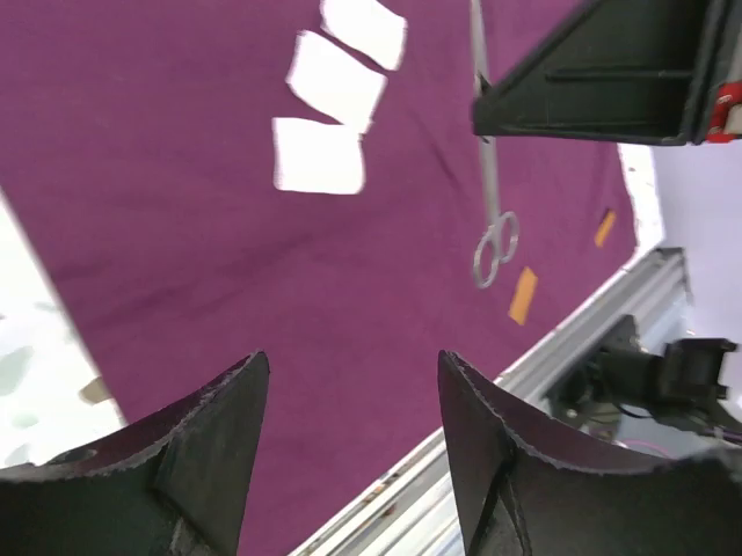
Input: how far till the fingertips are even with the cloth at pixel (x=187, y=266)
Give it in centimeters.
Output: 10.2 centimeters
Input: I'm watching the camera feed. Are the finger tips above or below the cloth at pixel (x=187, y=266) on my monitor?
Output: Below
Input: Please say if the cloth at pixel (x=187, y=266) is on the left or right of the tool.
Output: Left
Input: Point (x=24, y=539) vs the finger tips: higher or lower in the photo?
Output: Lower
